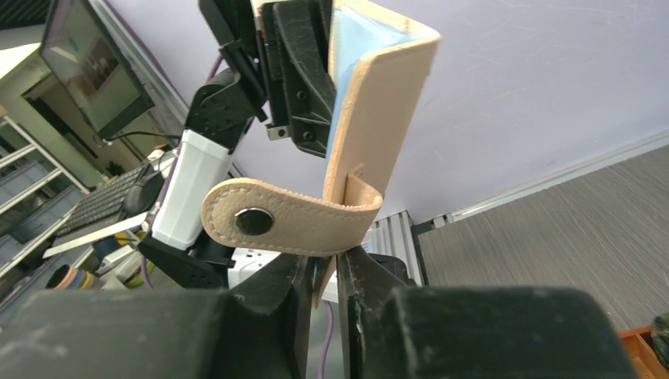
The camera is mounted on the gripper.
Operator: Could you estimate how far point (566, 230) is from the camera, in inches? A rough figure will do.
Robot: 22 inches
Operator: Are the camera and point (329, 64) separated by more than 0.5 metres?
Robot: no
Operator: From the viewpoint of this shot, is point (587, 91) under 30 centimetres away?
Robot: no
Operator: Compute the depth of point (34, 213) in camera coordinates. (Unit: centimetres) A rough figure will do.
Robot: 329 centimetres
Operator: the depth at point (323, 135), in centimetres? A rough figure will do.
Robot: 25 centimetres
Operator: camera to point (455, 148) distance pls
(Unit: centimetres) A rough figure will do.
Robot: 71 centimetres
